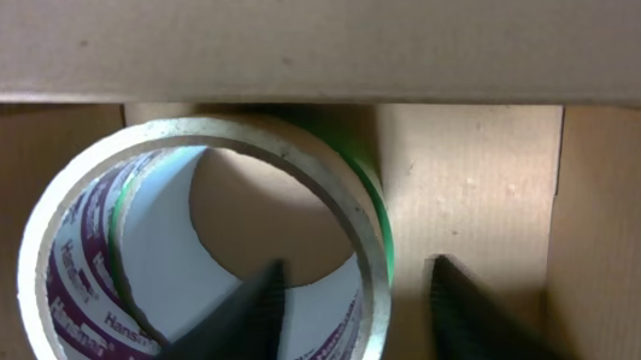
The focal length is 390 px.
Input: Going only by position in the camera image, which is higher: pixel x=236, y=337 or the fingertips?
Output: the fingertips
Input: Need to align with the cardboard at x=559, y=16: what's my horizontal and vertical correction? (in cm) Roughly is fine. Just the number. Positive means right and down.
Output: +4, -6
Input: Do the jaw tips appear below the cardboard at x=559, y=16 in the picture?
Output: yes
